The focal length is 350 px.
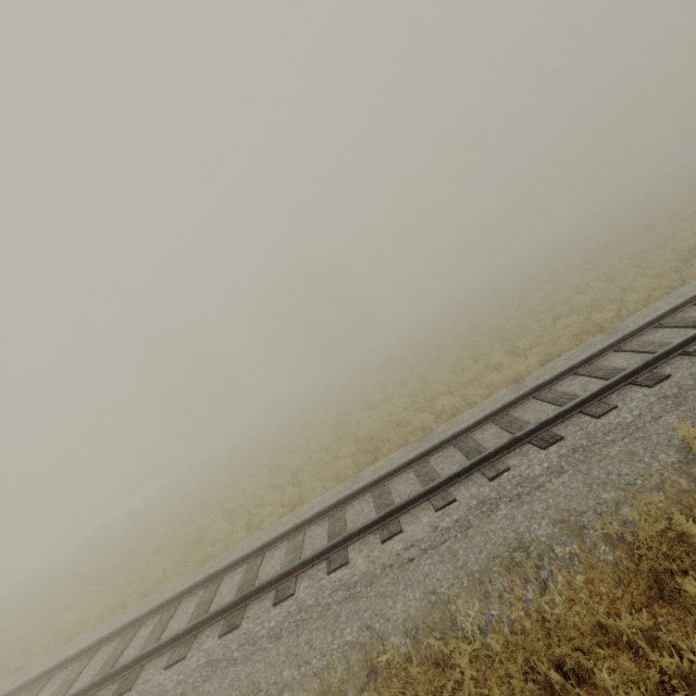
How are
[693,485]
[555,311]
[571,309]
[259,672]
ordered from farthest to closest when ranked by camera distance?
[555,311] → [571,309] → [259,672] → [693,485]

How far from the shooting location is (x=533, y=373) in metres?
9.84

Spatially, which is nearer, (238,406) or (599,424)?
(599,424)

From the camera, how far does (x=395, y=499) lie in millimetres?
7156

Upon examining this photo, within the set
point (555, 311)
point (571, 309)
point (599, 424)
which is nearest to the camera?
point (599, 424)

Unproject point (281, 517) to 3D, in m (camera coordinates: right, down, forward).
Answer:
(-2.10, 5.30, 10.91)

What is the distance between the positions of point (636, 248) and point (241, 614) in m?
21.6

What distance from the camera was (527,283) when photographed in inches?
982

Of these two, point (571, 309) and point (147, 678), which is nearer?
point (147, 678)

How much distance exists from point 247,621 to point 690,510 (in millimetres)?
6761

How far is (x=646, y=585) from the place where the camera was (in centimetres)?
355

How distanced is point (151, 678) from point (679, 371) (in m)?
10.6

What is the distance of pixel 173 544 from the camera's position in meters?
13.9

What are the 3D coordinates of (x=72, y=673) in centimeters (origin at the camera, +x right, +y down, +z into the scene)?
(-594, 702, 750)

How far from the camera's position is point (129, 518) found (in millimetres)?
25344

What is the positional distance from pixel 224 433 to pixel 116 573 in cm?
3227

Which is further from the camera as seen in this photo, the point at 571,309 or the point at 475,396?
the point at 571,309

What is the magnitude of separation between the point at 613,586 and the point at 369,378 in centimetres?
1987

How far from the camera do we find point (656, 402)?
5707 mm

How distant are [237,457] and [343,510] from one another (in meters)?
17.9
